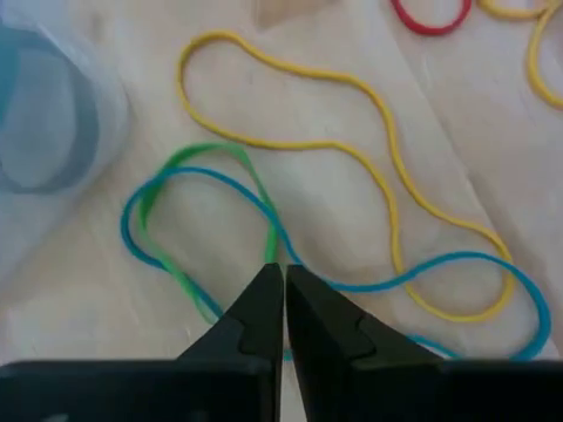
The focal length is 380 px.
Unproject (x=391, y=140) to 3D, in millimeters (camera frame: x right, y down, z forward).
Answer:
(38, -25, 137)

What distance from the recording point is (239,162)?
0.137m

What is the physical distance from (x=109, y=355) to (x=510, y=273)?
14.4 cm

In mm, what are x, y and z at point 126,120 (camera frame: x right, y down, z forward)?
(-58, -34, 137)

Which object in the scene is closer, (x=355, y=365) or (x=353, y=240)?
(x=355, y=365)

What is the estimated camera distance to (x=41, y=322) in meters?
0.132

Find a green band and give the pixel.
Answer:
[205,223]

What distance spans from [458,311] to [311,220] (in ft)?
0.193

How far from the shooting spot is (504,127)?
139 millimetres

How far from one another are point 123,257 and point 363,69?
0.361ft

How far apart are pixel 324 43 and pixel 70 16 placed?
0.097 metres

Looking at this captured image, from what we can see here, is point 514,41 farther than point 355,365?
Yes

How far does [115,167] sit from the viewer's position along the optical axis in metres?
0.136

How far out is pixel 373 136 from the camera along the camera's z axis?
0.138 m

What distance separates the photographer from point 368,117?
0.455 feet

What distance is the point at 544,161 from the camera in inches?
5.45

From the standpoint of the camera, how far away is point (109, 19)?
0.139m
